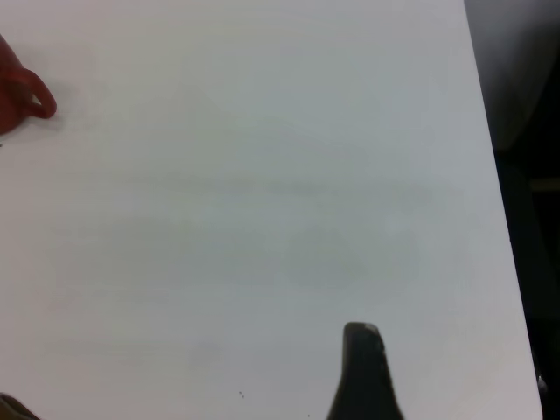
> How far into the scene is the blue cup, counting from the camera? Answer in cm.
not found
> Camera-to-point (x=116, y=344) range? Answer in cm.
45.4 cm
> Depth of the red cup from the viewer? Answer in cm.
51.8 cm
